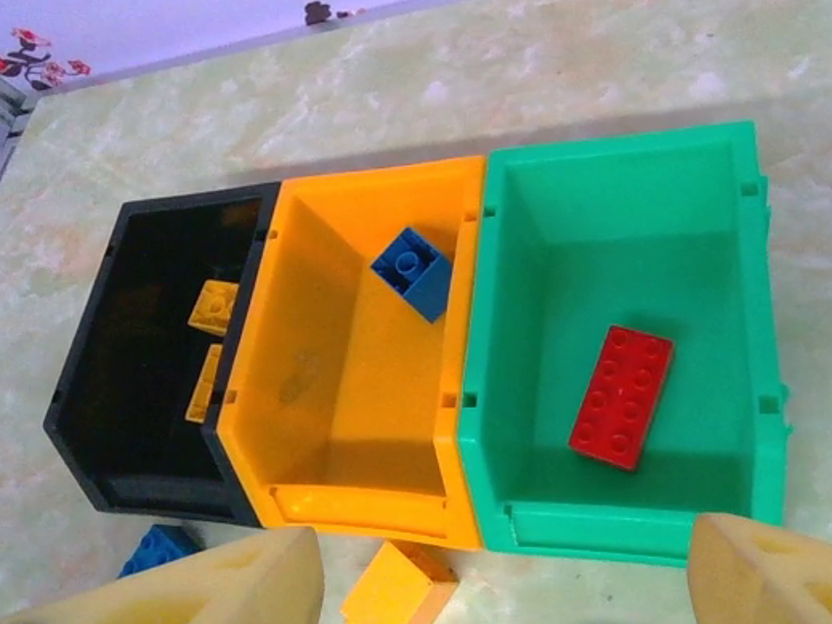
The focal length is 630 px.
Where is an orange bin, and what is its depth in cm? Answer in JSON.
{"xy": [339, 416], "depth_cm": 36.1}
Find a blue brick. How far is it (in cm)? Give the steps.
Pixel: (411, 265)
Endpoints: (401, 294), (439, 253)
Size in the image = √((439 - 401)² + (294 - 253)²) = 56 px
Physical size ≈ 3.1 cm
Distance = focal length · physical size / size in the image = 630 · 3.1 / 56 = 34.9 cm
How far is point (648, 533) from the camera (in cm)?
25.0
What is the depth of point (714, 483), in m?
0.28
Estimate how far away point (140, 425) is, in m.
0.38
